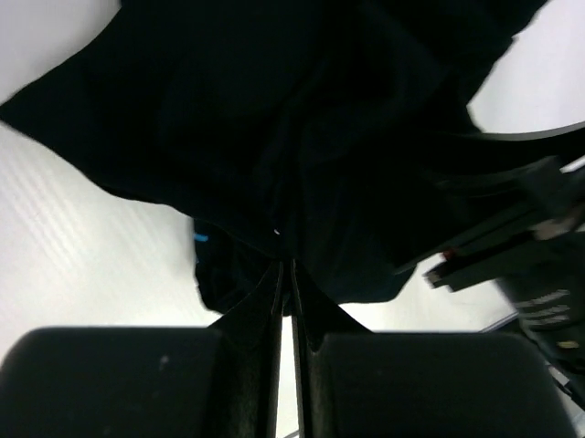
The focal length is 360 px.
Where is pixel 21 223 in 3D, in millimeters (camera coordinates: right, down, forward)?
(-153, 1, 200)

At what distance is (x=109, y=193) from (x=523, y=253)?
0.215 metres

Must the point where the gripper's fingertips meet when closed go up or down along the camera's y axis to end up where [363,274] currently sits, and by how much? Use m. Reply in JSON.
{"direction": "down", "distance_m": 0.026}

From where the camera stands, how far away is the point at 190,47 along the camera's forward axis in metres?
0.197

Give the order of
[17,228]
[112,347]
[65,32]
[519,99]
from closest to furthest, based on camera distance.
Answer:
[112,347], [65,32], [17,228], [519,99]

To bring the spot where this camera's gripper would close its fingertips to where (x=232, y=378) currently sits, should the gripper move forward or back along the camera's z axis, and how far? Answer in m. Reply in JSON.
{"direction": "back", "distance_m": 0.104}

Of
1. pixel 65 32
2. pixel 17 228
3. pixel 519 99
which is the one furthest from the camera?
pixel 519 99

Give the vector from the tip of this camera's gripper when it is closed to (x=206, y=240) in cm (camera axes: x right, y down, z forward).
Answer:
(-5.4, -0.5, 8.7)

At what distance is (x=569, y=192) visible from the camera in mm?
129

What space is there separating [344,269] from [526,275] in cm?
14.4

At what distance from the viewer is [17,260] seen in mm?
208

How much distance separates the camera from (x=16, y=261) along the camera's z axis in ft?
0.684

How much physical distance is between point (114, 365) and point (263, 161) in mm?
209

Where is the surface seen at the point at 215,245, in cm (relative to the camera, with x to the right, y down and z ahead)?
(-5.2, 1.7, 23.8)

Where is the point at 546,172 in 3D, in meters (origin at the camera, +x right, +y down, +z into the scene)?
(0.094, -0.018, 0.132)

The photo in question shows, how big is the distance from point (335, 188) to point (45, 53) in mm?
184

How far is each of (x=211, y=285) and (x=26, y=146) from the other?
134 mm

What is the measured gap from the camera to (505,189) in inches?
5.41

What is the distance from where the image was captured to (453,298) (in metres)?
0.389

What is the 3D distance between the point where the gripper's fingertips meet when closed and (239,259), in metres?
0.096

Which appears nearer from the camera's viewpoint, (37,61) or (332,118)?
(37,61)

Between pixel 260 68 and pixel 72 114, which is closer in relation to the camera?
pixel 72 114

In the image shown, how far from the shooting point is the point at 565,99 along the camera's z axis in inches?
12.11

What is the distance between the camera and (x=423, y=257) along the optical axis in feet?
0.620

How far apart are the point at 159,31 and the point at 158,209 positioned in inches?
3.96

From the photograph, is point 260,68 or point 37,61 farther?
point 260,68

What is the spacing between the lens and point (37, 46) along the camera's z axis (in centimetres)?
16.7
